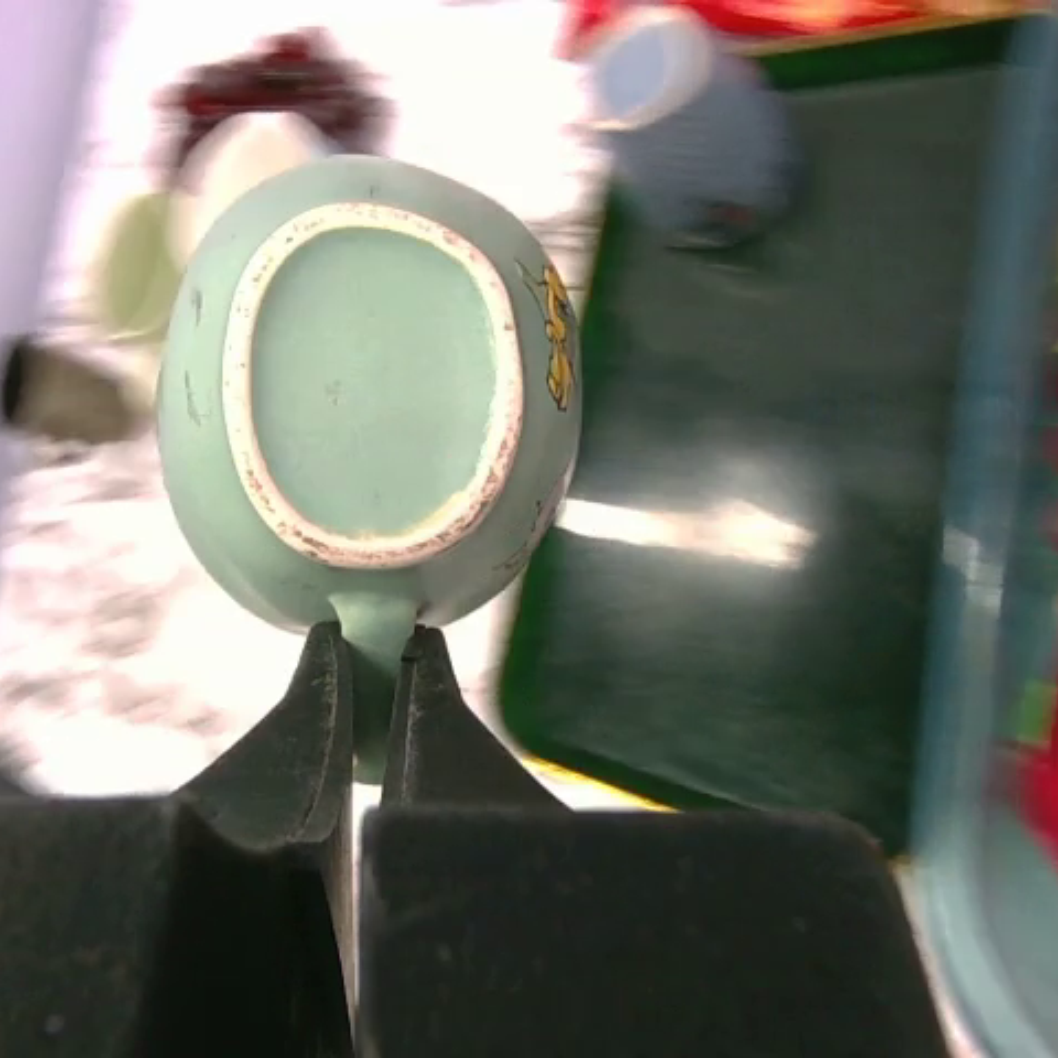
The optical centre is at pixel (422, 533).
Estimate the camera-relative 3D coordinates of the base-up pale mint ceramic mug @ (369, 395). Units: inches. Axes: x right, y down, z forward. [-0.3, -0.7, 4.6]
